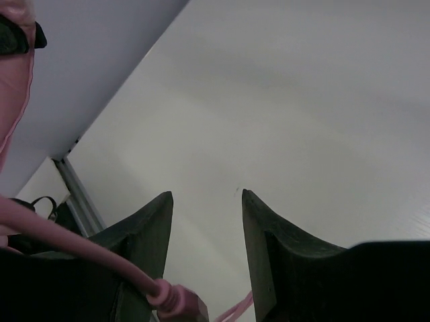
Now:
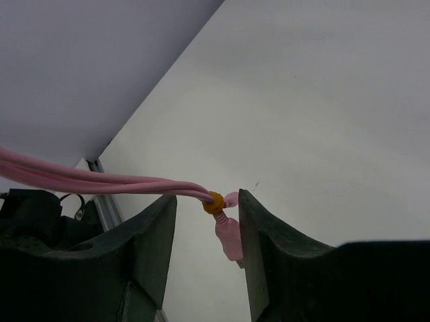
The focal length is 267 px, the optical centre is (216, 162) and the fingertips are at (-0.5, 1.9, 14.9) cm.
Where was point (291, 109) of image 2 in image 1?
[263, 117]
